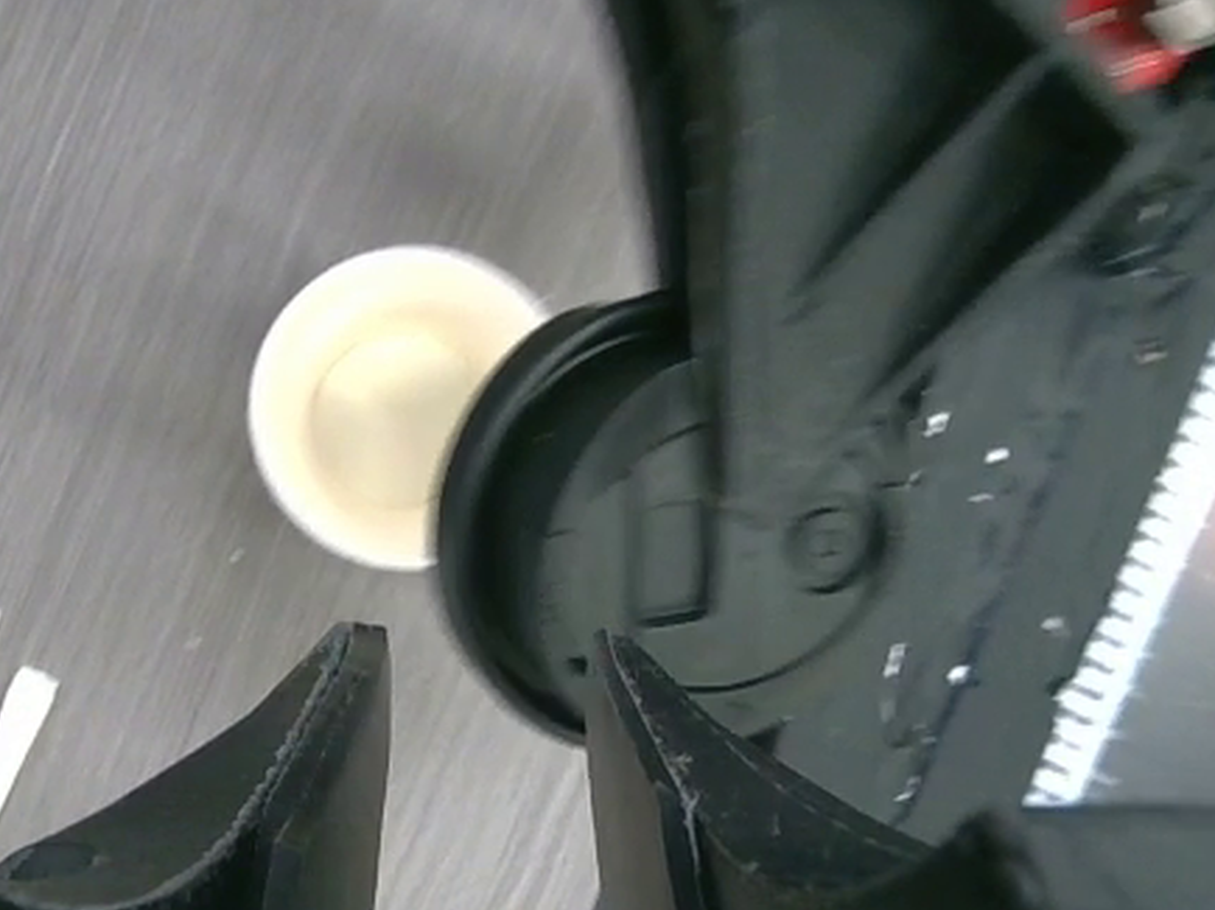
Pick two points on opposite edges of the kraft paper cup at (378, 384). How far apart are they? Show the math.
Real size ~ 8.7 cm
Edges: (309, 535), (440, 250)
Apparent size = sqrt((440 - 309)**2 + (535 - 250)**2) = 314 px
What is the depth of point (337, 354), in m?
0.380
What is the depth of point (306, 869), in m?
0.087
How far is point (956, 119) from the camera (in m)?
0.153
